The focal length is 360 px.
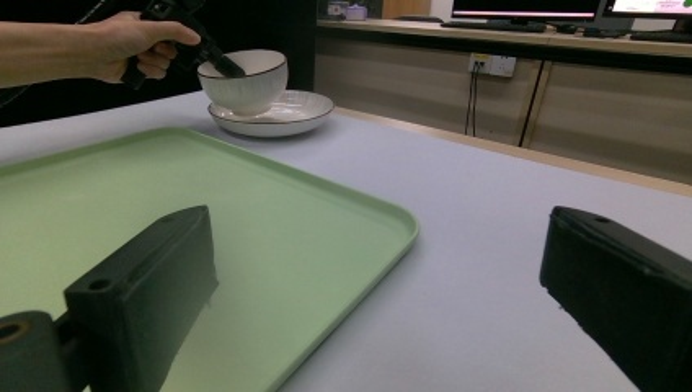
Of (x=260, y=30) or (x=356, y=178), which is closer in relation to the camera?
(x=356, y=178)

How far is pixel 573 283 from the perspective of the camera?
0.084 meters

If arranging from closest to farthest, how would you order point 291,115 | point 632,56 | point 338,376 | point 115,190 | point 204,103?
point 338,376 → point 115,190 → point 291,115 → point 204,103 → point 632,56

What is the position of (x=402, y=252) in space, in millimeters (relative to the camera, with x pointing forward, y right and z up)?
(250, 40, -40)

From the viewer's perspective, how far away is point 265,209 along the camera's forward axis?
0.312 meters

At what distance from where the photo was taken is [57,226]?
11.17 inches

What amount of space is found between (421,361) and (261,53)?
45.3 cm

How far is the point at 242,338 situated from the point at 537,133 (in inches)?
61.49

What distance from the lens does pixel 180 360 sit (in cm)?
18.4

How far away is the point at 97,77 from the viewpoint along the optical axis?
0.402m

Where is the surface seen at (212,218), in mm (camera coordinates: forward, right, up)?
(299, -112, -19)

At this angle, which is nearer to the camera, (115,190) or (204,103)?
(115,190)

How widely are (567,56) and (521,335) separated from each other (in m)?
1.411

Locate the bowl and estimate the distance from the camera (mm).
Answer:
[247, 77], 420 mm

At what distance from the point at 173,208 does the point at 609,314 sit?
0.313 m

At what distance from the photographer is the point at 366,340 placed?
0.202 meters

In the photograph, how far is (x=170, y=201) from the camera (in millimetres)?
319

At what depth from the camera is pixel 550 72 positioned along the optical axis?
135.6 cm

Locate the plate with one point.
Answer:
(279, 115)
